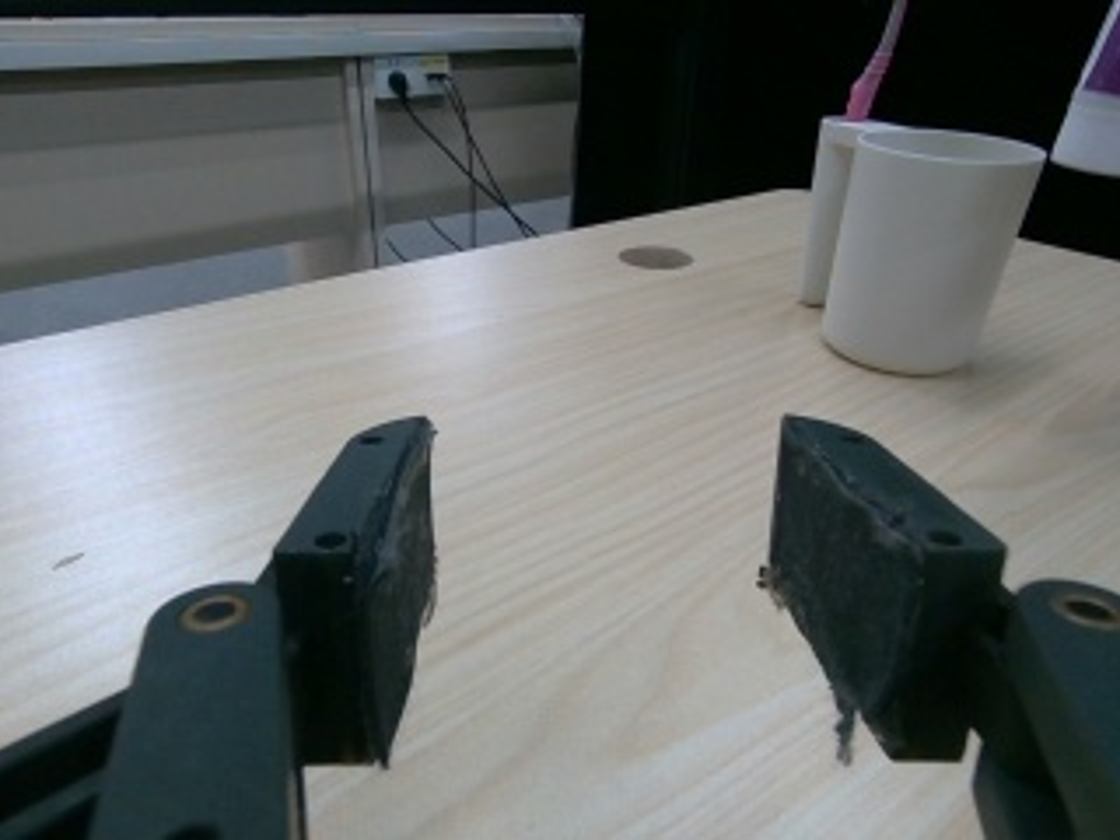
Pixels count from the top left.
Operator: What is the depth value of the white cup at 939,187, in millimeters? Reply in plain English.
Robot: In this image, the depth of the white cup at 939,187 is roughly 304mm.
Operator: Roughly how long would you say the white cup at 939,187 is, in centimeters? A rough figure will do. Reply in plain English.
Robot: The physical length of the white cup at 939,187 comes to roughly 12cm.
